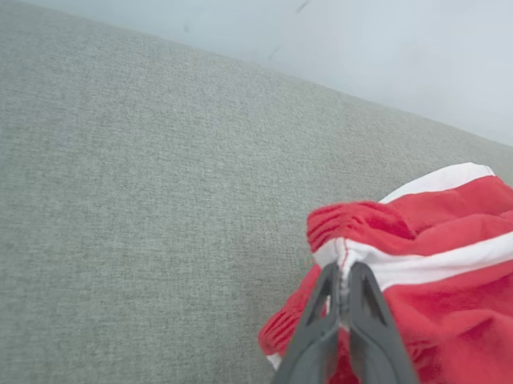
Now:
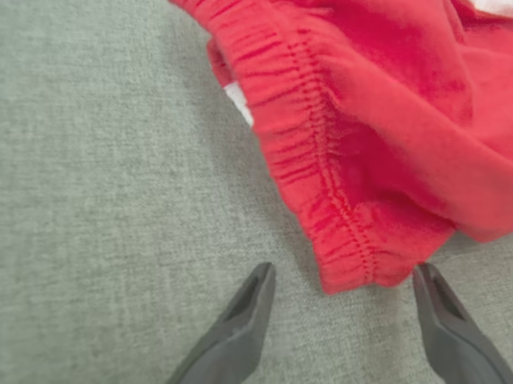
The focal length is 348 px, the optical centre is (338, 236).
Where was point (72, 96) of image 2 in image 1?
[145, 311]
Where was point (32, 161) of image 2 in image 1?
[112, 382]
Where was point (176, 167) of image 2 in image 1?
[222, 383]
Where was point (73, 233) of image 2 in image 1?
out of view
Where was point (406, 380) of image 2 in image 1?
out of view
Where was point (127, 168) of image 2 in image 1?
out of view
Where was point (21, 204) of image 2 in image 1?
out of view
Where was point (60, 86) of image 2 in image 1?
[135, 301]
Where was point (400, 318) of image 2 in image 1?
out of view
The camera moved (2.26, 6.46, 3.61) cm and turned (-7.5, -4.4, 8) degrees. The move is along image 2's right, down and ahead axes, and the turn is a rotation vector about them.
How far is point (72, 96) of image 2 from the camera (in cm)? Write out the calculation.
Match in image 1: (145, 311)
Lens distortion: too large to triangulate
Depth ~ 10.6 cm
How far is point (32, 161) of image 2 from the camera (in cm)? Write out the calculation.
Match in image 1: (112, 382)
Lens distortion: too large to triangulate
Depth ~ 9.3 cm
